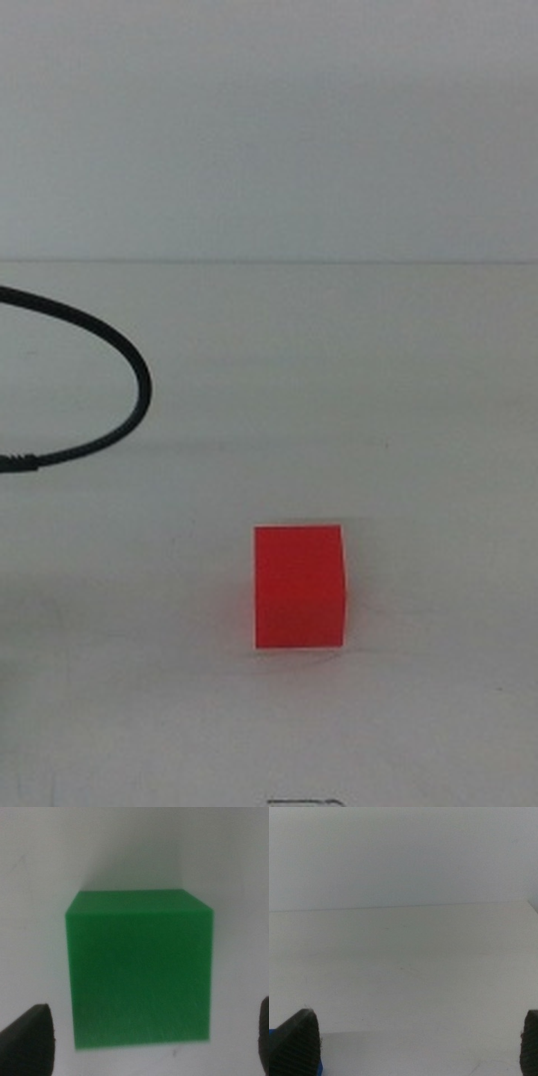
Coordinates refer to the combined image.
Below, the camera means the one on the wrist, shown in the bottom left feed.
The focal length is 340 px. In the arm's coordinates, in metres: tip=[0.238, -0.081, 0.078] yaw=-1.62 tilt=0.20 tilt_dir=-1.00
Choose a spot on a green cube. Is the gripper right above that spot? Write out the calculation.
Green cube: pixel (138, 968)
Where the gripper would land: (159, 1029)
Gap right in the image: about -0.006 m
Gap up in the image: about 0.023 m
Image right, in the arm's axes = (cos(yaw), sin(yaw)) = (cos(-1.62), sin(-1.62)) = (-0.049, -0.999)
Image up, in the arm's axes = (-sin(yaw), cos(yaw)) = (0.999, -0.049)
Move = gap right * image right + gap up * image up = -0.006 * (-0.049, -0.999) + 0.023 * (0.999, -0.049) = (0.023, 0.005) m
Goal = tip + move = (0.238, -0.081) + (0.023, 0.005) = (0.261, -0.076) m
Distance to move = sqrt(0.023^2 + 0.005^2) = 0.024 m
Lined up (within 0.02 m)? 0.024 >= 0.02, so no
